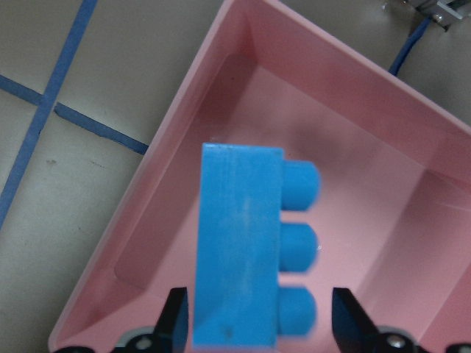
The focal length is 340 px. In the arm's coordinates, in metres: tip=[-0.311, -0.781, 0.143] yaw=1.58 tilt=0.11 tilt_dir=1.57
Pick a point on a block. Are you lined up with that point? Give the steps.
Block: at (243, 308)
Spot straight below the gripper: (253, 273)
Error right in the image: about -0.006 m
Error up in the image: about -0.020 m
Image right, in the arm's axes = (cos(yaw), sin(yaw)) = (cos(1.58), sin(1.58)) = (-0.009, 1.000)
Image up, in the arm's axes = (-sin(yaw), cos(yaw)) = (-1.000, -0.009)
Move = error right * image right + error up * image up = -0.006 * (-0.009, 1.000) + (-0.020) * (-1.000, -0.009) = (0.020, -0.006) m
New position = tip + move = (-0.311, -0.781) + (0.020, -0.006) = (-0.291, -0.787) m
Length of the move = sqrt(0.020^2 + (-0.006)^2) = 0.021 m
Lined up (within 0.02 m)? 0.021 >= 0.02, so no
